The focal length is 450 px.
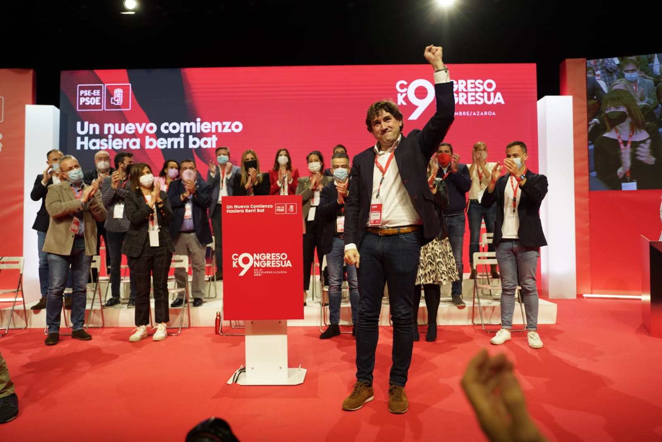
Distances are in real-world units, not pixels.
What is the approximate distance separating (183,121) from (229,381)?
4902 mm

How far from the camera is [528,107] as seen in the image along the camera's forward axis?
680 centimetres

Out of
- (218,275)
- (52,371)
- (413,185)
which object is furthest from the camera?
(218,275)

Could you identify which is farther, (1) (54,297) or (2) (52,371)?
(1) (54,297)

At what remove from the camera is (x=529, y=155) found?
6.76 meters

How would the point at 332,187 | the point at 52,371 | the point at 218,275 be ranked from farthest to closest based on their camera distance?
1. the point at 218,275
2. the point at 332,187
3. the point at 52,371

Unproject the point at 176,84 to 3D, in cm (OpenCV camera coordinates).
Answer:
(-237, -210, 688)

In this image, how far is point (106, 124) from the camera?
6.83 meters

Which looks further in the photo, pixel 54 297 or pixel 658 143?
pixel 658 143

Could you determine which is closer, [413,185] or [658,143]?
[413,185]

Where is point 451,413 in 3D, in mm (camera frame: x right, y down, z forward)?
(655, 1050, 2439)

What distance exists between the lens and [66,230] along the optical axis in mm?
4152

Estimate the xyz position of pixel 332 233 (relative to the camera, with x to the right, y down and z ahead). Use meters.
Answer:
(0.02, 0.11, 4.10)

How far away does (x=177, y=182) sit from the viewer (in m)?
5.30

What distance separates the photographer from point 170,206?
4.43 meters

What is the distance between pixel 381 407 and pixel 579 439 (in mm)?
986

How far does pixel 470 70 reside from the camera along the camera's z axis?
6789 millimetres

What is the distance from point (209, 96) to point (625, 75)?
6.16 m

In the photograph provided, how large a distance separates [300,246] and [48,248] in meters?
2.64

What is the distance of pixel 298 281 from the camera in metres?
2.97

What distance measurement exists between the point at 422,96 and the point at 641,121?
3153 mm

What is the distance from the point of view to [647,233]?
6.48m

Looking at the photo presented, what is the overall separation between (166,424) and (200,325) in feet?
8.57
